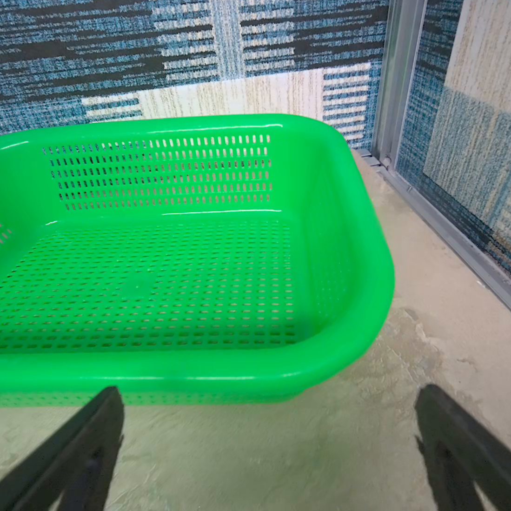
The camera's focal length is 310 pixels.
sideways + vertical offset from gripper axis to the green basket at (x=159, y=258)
Go 115 mm to the left and 78 mm down.
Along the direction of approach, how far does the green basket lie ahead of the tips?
Something like 209 mm.
